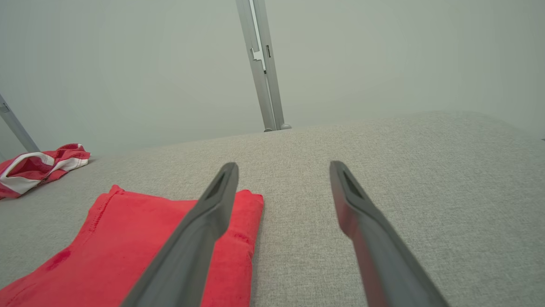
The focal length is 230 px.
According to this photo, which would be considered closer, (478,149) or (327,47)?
(478,149)

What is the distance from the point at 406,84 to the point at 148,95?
2.557ft

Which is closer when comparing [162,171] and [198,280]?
[198,280]

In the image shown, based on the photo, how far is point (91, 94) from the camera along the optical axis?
0.73 m

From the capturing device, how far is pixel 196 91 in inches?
27.75

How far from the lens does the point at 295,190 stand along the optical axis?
290 mm

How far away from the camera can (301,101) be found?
703 millimetres

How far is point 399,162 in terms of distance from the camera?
0.31m

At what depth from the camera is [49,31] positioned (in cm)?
63.6

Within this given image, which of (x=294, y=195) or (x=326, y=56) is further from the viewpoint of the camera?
(x=326, y=56)

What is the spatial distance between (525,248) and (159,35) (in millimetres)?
803

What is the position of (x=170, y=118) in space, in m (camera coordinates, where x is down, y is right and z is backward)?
(-0.117, -0.338, -0.761)

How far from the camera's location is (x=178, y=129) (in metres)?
0.78

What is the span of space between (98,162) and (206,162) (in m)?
0.29

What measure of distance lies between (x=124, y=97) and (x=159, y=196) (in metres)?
0.56

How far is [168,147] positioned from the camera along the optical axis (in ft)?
1.60

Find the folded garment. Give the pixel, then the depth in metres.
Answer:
(117,254), 0.224 metres

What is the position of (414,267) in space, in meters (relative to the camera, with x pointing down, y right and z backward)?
(0.031, 0.038, -0.060)
